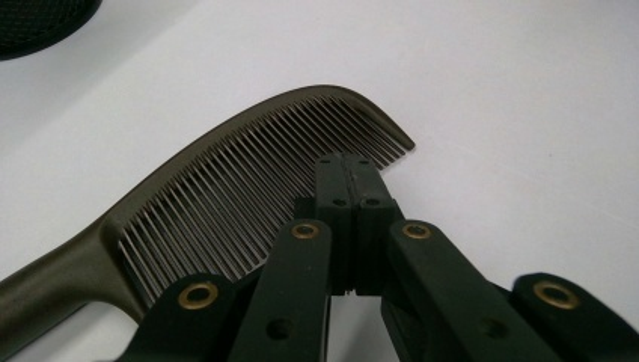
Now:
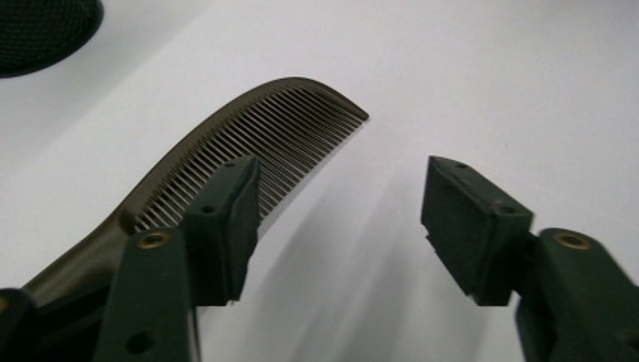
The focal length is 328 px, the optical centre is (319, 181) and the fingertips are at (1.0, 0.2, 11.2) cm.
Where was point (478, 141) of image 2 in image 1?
[516, 148]
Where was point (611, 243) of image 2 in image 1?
out of view
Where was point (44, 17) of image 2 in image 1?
out of view
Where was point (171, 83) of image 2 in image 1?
[169, 72]
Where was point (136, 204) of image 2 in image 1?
[125, 214]
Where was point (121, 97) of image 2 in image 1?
[114, 85]
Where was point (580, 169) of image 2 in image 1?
out of view
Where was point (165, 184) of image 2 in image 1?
[161, 194]
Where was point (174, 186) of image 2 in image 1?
[171, 198]
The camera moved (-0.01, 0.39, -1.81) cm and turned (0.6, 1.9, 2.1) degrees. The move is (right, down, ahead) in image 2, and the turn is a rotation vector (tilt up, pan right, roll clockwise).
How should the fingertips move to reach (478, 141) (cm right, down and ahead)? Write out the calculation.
Match in image 1: (516, 148)
Lens distortion: small
Without the rotation = (516, 148) rotated by (-0.6, -1.9, -2.1) degrees = (500, 145)
Shift in x = 500 - 478 = 22 px
Pixels from centre = 500 - 319 = 181 px
Depth = (focal length * move right - pixels from centre * move ahead) / shift = (328 * (-0.01) - 181 * (-1.81)) / 22 = (-3.28 - (-327.61)) / 22 = 324.33 / 22 = 14.7 cm
Right of the camera = (x - centre x) * depth / focal length = (478 - 319) * 14.7 / 328 = 7.1 cm
Down from the camera = (y - centre y) * depth / focal length = (141 - 181) * 14.7 / 328 = -1.8 cm
Offset = (right, down, depth) - fingertips = (7.1, -1.8, 14.7) - (1.0, 0.2, 11.2) = (6.1, -2.0, 3.5) cm
Between the fingers? no
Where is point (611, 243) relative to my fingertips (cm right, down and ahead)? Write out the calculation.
Match in image 1: out of view, so can't triangulate
Estimated depth: about 11.9 cm
Right of the camera = (x - centre x) * depth / focal length = (611 - 319) * 11.9 / 328 = 10.6 cm
Down from the camera = (y - centre y) * depth / focal length = (243 - 181) * 11.9 / 328 = 2.2 cm
Offset = (right, down, depth) - fingertips = (10.6, 2.2, 11.9) - (1.0, 0.2, 11.2) = (9.6, 2.0, 0.7) cm
Between the fingers? no
